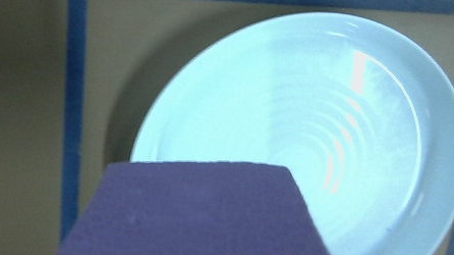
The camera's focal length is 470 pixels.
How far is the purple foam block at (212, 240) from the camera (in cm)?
11.4
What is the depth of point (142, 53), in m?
0.251
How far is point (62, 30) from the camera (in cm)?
24.6
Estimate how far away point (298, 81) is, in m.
0.258
